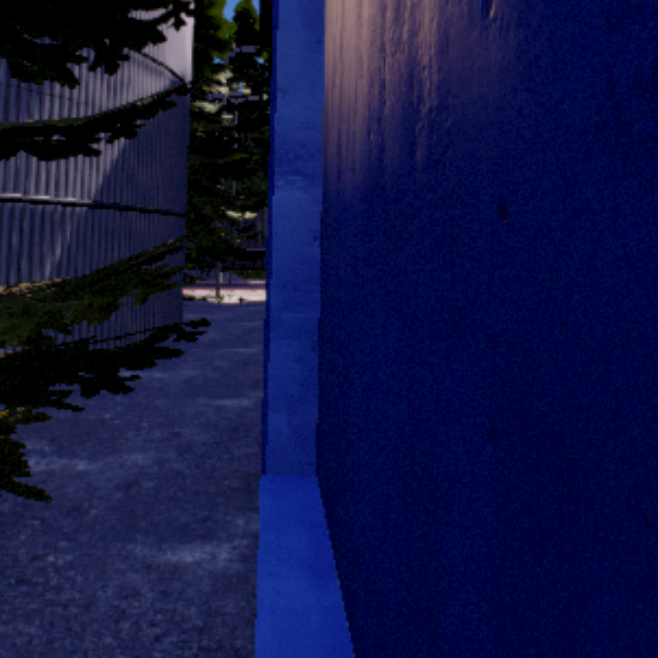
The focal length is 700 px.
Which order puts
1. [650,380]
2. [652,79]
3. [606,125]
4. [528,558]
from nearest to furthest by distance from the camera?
[652,79], [650,380], [606,125], [528,558]

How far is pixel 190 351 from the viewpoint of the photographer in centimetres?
1430

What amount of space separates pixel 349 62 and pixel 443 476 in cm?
307

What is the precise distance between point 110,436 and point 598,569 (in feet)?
25.3

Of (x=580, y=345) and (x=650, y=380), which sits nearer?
(x=650, y=380)

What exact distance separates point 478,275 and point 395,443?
1232 mm

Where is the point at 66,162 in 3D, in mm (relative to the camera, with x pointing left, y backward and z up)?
(4428, -11799, 2895)

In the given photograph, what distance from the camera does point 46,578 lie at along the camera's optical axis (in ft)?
16.3

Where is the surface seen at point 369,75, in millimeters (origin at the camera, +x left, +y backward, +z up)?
(-205, -3374, 1303)

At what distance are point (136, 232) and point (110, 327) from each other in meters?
1.92

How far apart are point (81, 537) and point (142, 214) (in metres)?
9.45

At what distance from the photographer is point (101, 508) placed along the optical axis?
6138 mm

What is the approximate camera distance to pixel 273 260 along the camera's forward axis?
256 inches

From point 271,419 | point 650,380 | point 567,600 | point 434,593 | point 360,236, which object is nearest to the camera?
point 650,380

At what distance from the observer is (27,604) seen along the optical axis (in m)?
4.65

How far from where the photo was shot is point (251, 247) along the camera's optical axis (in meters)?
33.4

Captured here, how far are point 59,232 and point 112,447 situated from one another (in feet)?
17.9

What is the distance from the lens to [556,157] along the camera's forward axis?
3.77 feet

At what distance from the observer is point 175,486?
6628mm

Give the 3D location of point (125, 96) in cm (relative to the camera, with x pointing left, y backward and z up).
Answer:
(387, -1294, 447)

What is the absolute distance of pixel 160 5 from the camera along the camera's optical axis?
3.97 metres

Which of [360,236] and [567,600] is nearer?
[567,600]
